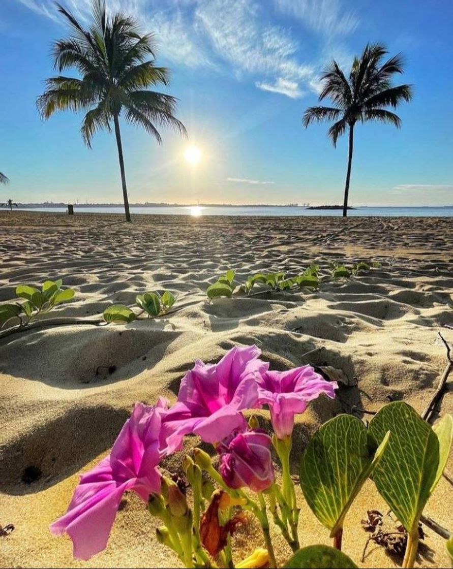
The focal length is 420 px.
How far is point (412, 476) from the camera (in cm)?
18.7
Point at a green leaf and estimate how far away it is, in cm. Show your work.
Location: (337, 468)
Edge pixels: (321, 523), (352, 416)
Size in pixels = √((352 − 321)² + (523 − 416)²) = 111 px
Real size ≈ 5.1 cm
Depth = focal length × real size / size in pixels = 420 × 5.1 / 111 = 19.3 cm
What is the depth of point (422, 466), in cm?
18.5
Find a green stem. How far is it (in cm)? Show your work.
Location: (288, 485)
Edge pixels: (282, 440), (297, 548)
Size in pixels = √((297 − 282)² + (548 − 440)²) = 109 px
Real size ≈ 5.3 cm
Depth = focal length × real size / size in pixels = 420 × 5.3 / 109 = 20.4 cm
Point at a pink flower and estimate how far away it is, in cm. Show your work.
Location: (117, 479)
Edge pixels: (74, 556), (167, 402)
Size in pixels = √((167 − 74)² + (556 − 402)²) = 180 px
Real size ≈ 7.6 cm
Depth = focal length × real size / size in pixels = 420 × 7.6 / 180 = 17.7 cm
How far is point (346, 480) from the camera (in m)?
0.188
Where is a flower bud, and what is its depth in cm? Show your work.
Location: (247, 460)
Edge pixels: (237, 431), (255, 492)
Size in pixels = √((255 − 237)² + (492 − 431)²) = 64 px
Real size ≈ 2.6 cm
Depth = focal length × real size / size in pixels = 420 × 2.6 / 64 = 17.1 cm
